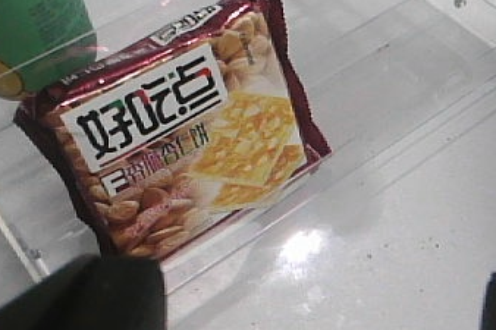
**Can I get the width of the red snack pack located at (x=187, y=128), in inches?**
5.3

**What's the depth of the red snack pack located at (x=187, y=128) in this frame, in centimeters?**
36.9

